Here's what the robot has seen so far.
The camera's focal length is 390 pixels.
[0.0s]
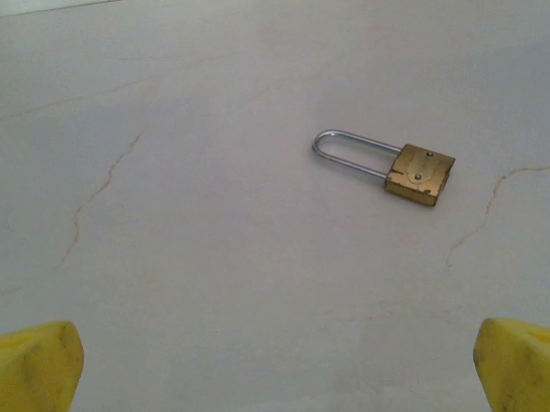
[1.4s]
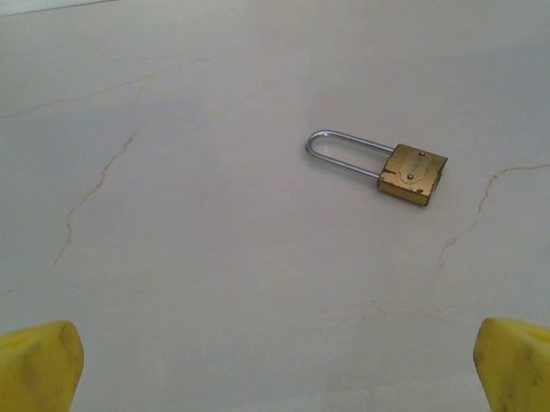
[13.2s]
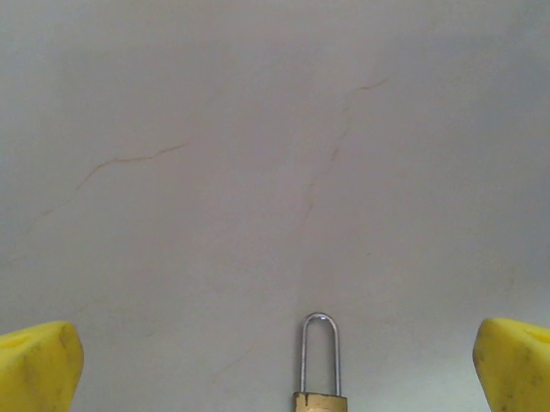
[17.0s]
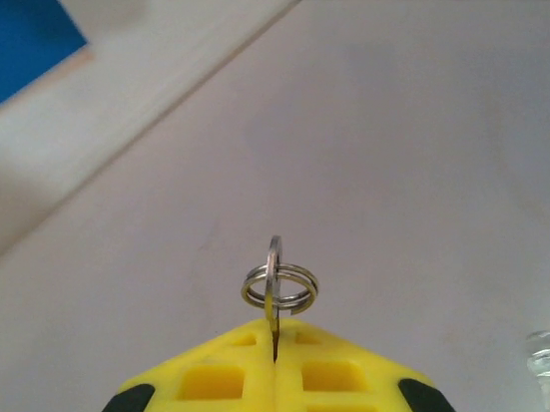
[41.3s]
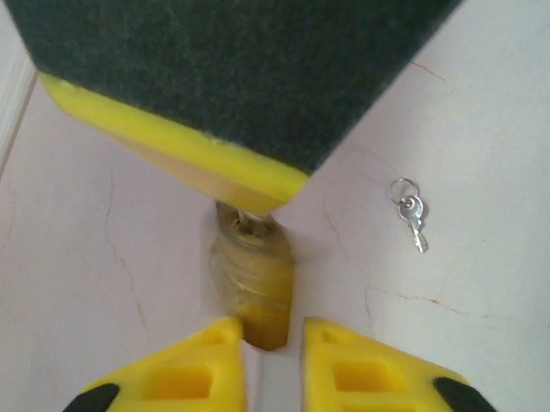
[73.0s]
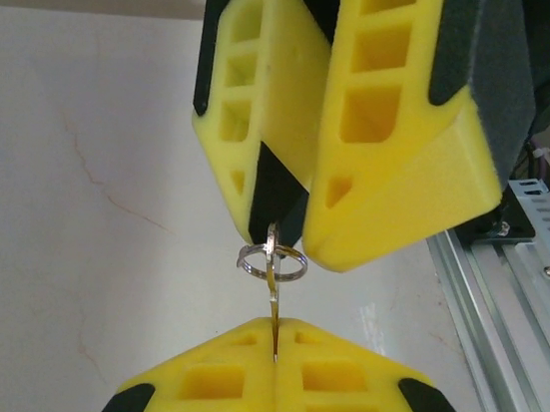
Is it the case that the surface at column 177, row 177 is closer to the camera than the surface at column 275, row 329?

No.

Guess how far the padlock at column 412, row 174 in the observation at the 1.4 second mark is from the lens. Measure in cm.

The padlock at column 412, row 174 in the observation at the 1.4 second mark has a depth from the camera of 19.1 cm.

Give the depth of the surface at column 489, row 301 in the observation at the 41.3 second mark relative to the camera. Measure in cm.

The surface at column 489, row 301 in the observation at the 41.3 second mark lies at roughly 18.6 cm from the camera.

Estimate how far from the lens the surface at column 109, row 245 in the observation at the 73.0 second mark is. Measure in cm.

Looking through the camera, the surface at column 109, row 245 in the observation at the 73.0 second mark is about 30.2 cm away.

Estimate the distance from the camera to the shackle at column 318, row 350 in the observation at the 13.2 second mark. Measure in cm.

From where the picture was taken, the shackle at column 318, row 350 in the observation at the 13.2 second mark is about 24.2 cm away.

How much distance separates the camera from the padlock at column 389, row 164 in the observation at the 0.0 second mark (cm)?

The distance between the lens and the padlock at column 389, row 164 in the observation at the 0.0 second mark is 21.3 cm.

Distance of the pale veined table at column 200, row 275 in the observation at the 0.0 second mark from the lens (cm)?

Measured from the camera, the pale veined table at column 200, row 275 in the observation at the 0.0 second mark is 18.0 cm away.

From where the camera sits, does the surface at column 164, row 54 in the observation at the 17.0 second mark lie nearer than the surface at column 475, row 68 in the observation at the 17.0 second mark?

No.

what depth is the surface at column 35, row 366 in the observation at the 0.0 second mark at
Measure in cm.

The range from the camera to the surface at column 35, row 366 in the observation at the 0.0 second mark is 7.9 cm.

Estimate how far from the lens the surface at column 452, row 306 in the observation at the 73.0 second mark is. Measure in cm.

The surface at column 452, row 306 in the observation at the 73.0 second mark lies at roughly 30.8 cm from the camera.

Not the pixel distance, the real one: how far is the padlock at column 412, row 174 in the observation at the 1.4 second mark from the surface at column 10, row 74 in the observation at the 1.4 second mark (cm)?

The padlock at column 412, row 174 in the observation at the 1.4 second mark and the surface at column 10, row 74 in the observation at the 1.4 second mark are 32.5 cm apart.

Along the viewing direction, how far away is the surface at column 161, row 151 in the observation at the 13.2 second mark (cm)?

As far as I can tell, the surface at column 161, row 151 in the observation at the 13.2 second mark is 30.0 cm from the camera.

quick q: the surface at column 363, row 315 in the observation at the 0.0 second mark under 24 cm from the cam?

Yes.

